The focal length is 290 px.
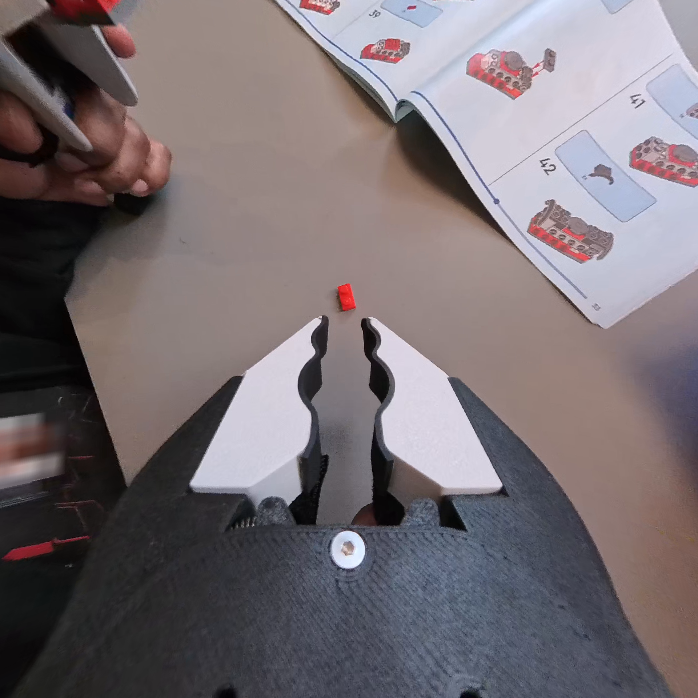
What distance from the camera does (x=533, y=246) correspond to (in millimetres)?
163

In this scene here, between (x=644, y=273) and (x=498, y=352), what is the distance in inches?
3.15

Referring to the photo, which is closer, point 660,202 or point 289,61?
point 660,202

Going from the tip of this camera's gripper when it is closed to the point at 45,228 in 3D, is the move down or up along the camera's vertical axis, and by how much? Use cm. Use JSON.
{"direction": "up", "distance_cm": 7.3}

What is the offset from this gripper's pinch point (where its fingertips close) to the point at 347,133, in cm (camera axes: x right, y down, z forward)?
(0.0, -13.8, 5.5)

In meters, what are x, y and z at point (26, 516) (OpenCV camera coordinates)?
(-0.197, 0.102, 0.179)

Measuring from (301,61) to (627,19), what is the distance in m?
0.207

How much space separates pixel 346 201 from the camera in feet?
0.648

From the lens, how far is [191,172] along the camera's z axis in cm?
23.6

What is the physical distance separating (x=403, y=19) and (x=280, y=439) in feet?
0.961

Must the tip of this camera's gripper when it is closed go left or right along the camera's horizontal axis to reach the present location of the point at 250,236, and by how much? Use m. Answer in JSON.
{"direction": "left", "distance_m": 0.070}

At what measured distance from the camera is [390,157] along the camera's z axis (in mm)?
196

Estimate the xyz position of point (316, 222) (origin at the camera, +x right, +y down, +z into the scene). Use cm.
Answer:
(-2.2, -8.6, 20.0)

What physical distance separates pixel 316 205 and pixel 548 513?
0.672ft

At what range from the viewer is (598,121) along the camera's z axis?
162 mm

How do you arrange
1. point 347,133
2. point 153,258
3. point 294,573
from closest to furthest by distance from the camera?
point 294,573 < point 347,133 < point 153,258

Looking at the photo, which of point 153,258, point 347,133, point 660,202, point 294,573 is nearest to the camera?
point 294,573

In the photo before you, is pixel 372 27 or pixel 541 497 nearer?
pixel 541 497

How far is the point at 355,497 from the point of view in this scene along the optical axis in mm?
161

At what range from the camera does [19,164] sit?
0.171 meters

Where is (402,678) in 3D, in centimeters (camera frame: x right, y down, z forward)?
(0.7, 4.3, 3.8)

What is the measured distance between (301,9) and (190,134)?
5.32 inches

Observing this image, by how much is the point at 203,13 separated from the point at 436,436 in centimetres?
41.4

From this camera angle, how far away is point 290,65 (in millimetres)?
233

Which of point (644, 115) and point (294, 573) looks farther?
point (644, 115)

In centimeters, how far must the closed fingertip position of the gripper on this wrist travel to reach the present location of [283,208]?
11.1

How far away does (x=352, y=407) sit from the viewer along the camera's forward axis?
170 mm
